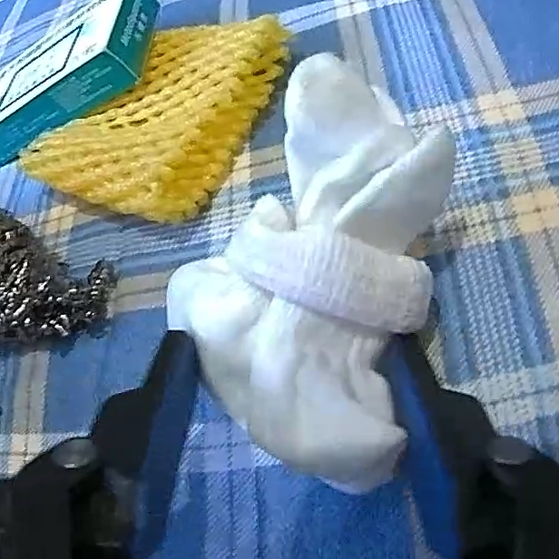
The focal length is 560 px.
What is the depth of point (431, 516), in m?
0.076
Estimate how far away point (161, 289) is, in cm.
15.9
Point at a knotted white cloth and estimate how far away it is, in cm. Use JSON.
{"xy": [292, 318], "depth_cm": 10.7}
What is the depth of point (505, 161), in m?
0.150
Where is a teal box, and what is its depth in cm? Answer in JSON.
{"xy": [91, 55], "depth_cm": 18.0}
